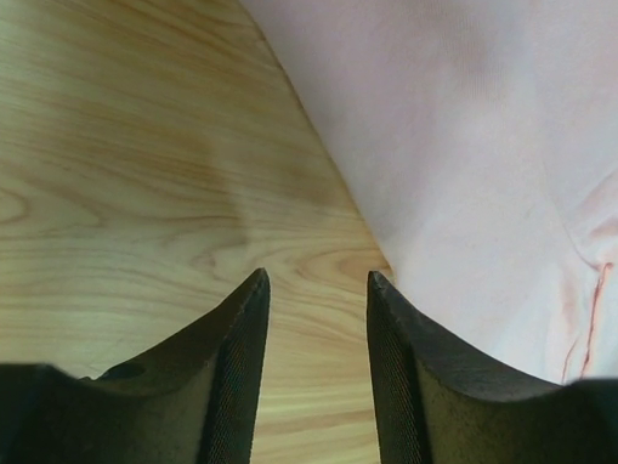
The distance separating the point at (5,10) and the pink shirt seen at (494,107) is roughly 0.133 meters.
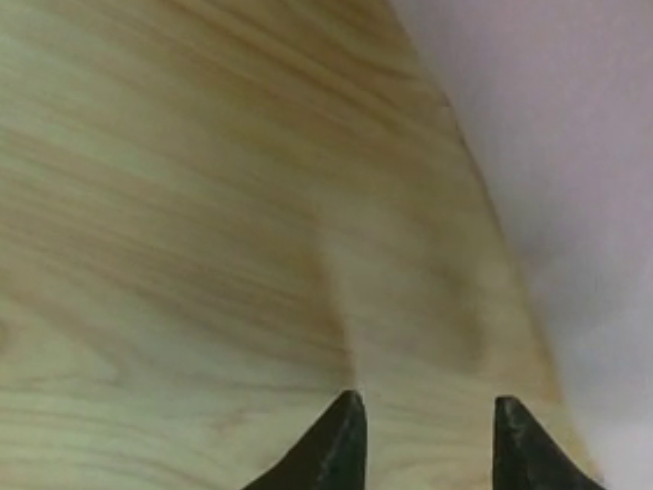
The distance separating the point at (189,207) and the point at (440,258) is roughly 0.039 meters.
